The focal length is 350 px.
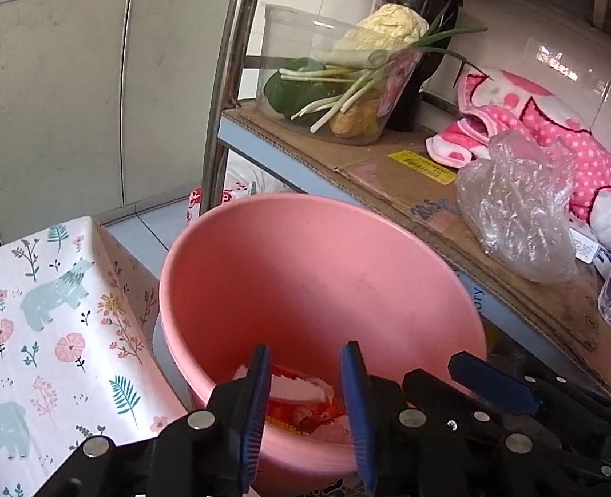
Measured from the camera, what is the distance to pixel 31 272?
0.208 m

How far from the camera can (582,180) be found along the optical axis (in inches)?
15.92

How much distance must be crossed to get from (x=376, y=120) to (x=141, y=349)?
15.44 inches

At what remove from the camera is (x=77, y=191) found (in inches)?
31.41

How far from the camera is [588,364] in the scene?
0.766ft

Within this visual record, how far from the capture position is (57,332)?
0.610 ft

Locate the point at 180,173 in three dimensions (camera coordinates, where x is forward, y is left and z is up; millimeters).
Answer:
(1057, 396, 240)

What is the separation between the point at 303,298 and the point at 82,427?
0.810 feet

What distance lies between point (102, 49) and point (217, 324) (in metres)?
0.753

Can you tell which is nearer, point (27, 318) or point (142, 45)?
point (27, 318)

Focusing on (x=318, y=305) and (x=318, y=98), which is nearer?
(x=318, y=305)

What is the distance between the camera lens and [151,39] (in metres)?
0.710

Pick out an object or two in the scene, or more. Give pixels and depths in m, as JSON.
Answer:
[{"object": "pink spotted cloth", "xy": [569, 152], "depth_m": 0.296}]

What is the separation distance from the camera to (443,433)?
0.224ft

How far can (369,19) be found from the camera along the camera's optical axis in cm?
38.4

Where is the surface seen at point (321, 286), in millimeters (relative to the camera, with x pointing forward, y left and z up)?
(352, -16, -38)

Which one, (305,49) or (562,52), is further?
(562,52)

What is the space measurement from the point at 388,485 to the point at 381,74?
422mm
